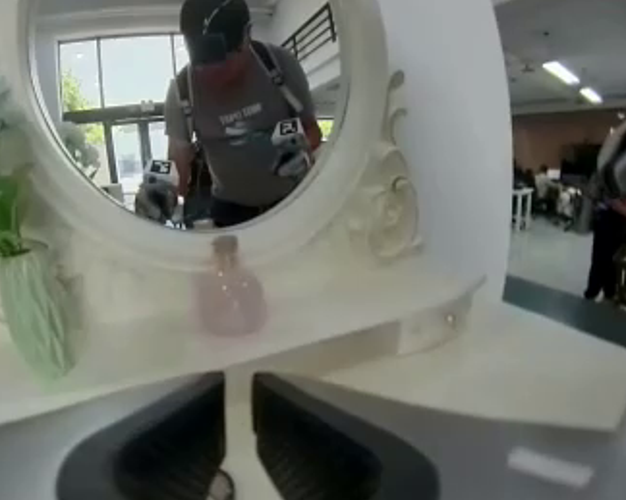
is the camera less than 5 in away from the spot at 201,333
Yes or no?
No
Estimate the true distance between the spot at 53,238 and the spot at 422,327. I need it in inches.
Just about 18.5 in.
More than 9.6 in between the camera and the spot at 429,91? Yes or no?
Yes
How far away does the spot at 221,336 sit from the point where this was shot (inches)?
About 12.1 in from the camera.
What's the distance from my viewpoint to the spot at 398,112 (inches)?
Depth: 20.0 in.
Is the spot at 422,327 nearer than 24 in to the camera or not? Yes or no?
Yes
